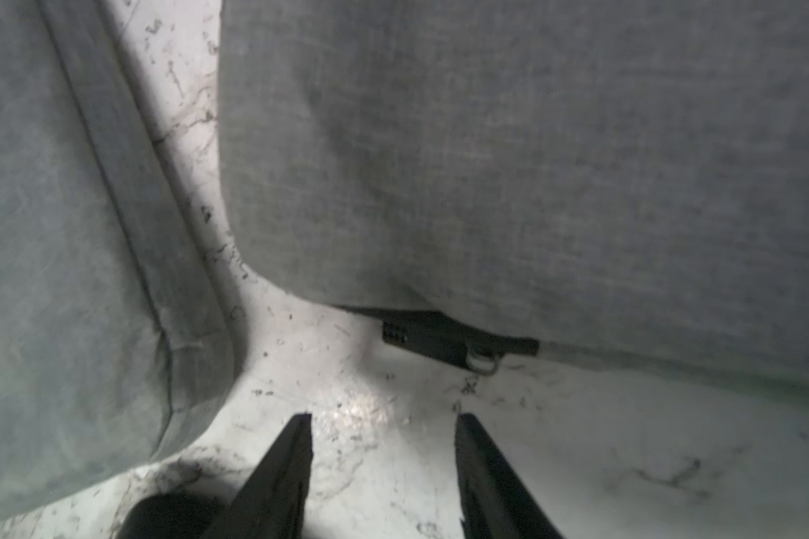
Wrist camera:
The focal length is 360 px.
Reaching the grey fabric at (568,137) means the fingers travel 3.7 cm right, 7.3 cm up and 1.4 cm forward.
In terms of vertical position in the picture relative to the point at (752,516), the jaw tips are further up.
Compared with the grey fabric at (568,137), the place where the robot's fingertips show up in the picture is lower.
